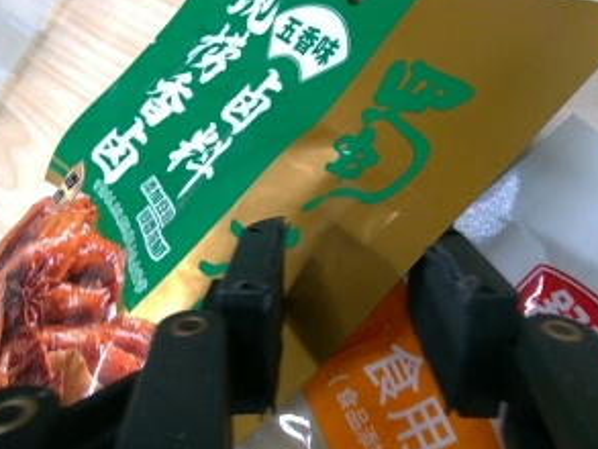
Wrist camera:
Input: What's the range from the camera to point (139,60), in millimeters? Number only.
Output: 187
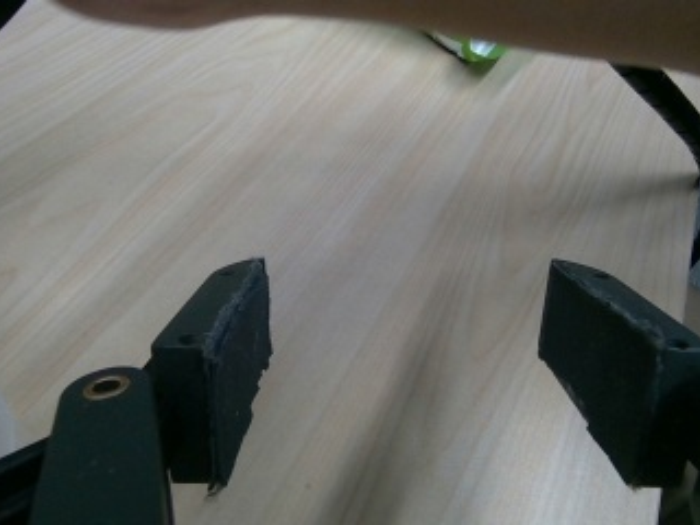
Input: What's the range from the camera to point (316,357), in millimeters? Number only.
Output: 169
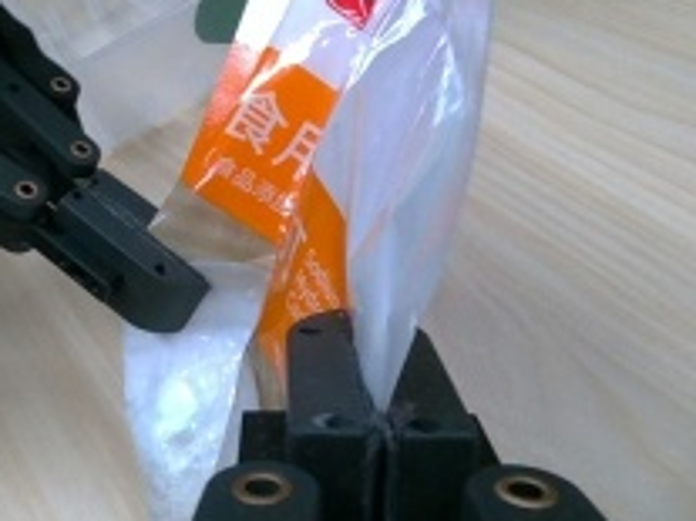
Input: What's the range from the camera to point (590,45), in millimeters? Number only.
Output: 333
